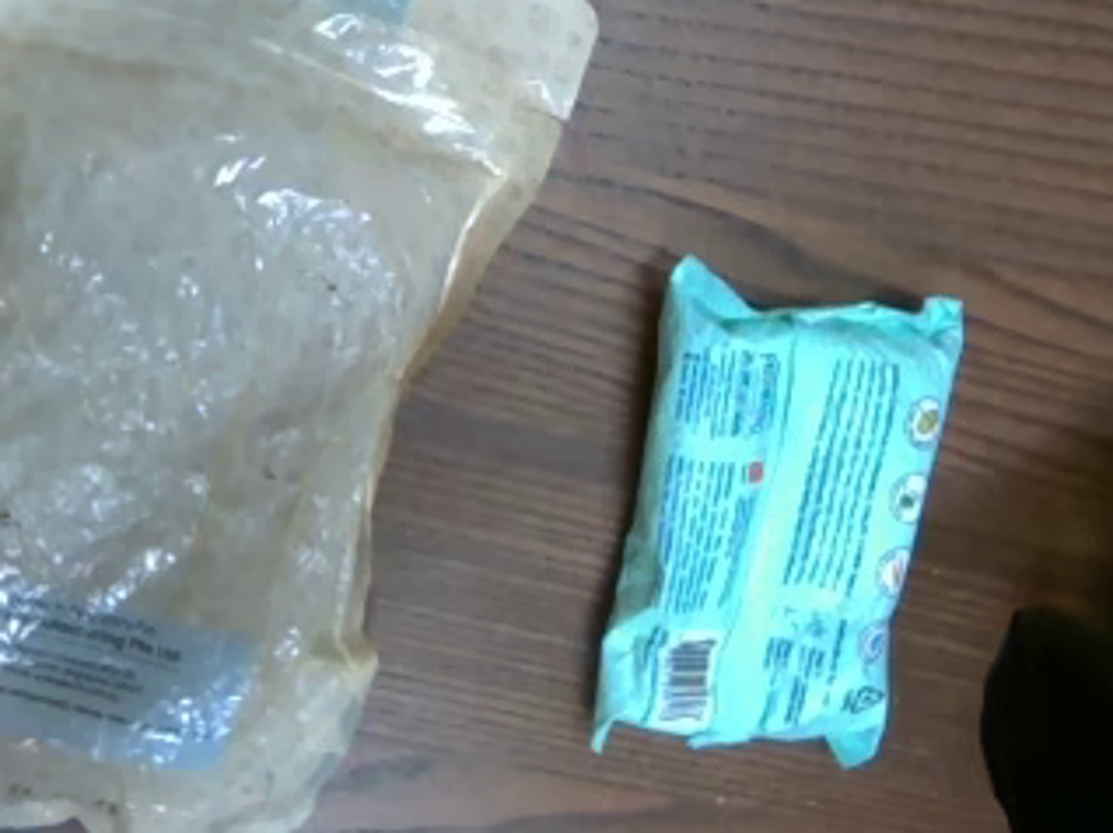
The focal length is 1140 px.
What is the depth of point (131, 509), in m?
0.248
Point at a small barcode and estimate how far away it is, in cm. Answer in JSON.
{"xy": [687, 677], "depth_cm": 28.8}
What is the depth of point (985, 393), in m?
0.311
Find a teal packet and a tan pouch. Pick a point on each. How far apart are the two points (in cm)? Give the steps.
Teal packet: at (803, 390), depth ≈ 27.5 cm
Tan pouch: at (236, 99), depth ≈ 25.0 cm
Offset in the image plane ≈ 14.9 cm
Depth offset = 27.5 − 25.0 = 2.5 cm
Straight-line distance = √(offset in the image plane² + depth offset²) = √(14.9² + 2.5²) = 15.1 cm
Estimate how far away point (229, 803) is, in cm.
26.6
